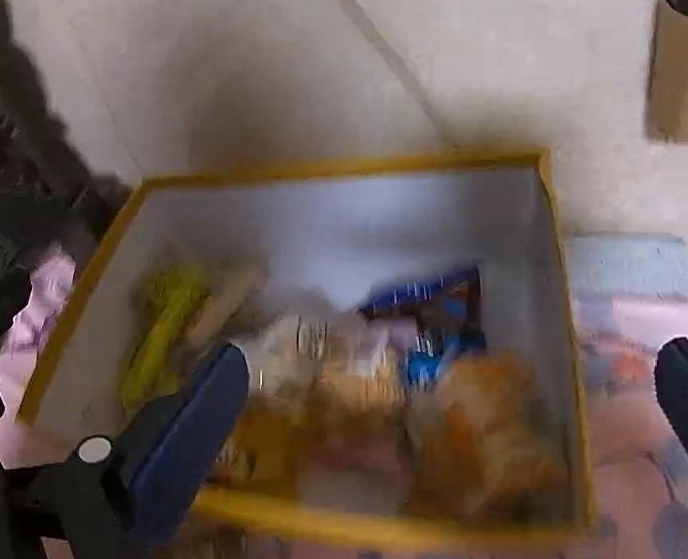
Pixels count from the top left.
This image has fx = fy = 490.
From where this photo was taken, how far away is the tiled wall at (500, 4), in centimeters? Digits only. 25.4
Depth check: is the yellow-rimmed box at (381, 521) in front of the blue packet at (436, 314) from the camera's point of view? yes
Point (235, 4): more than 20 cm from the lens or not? yes
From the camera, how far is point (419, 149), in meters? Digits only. 0.361
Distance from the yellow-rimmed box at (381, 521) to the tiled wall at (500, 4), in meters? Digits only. 0.286
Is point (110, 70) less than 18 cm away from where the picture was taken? no
